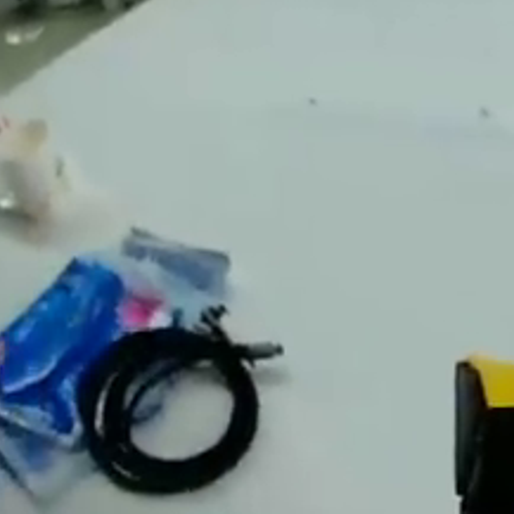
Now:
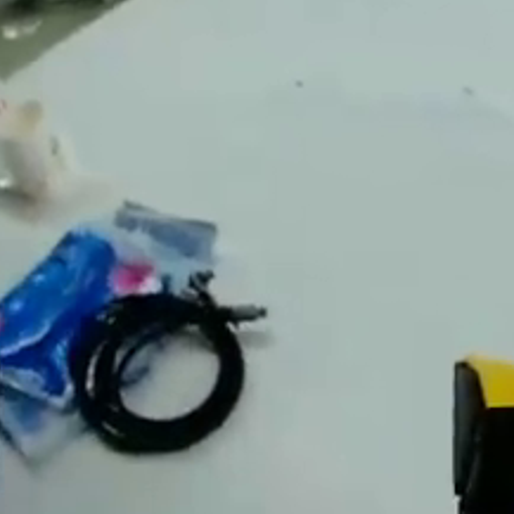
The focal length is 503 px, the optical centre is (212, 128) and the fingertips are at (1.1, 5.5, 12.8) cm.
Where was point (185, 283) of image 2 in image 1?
[197, 317]
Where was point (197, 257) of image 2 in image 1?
[210, 289]
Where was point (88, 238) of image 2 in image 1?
[95, 268]
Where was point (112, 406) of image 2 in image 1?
[122, 445]
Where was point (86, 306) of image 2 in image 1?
[94, 341]
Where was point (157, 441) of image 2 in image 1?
[169, 482]
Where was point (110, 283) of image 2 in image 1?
[118, 316]
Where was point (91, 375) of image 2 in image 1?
[100, 413]
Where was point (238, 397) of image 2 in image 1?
[252, 438]
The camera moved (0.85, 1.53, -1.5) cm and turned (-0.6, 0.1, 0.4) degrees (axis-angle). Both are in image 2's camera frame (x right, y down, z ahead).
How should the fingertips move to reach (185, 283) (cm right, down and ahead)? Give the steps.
Same point in image 1: (197, 317)
Lens distortion: too large to triangulate
Estimated depth ≈ 35.1 cm
Right of the camera ≈ -1.9 cm
Down from the camera ≈ 11.2 cm
From the fingertips = (right, down, depth) − fingertips = (-1.9, 11.2, 35.1) − (1.1, 5.5, 12.8) = (-3.0, 5.7, 22.3) cm
Between the fingers? no
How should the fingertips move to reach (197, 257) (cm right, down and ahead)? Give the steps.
Same point in image 1: (210, 289)
Lens distortion: too large to triangulate
Estimated depth ≈ 36.7 cm
Right of the camera ≈ -1.1 cm
Down from the camera ≈ 9.6 cm
From the fingertips = (right, down, depth) − fingertips = (-1.1, 9.6, 36.7) − (1.1, 5.5, 12.8) = (-2.2, 4.1, 23.9) cm
Between the fingers? no
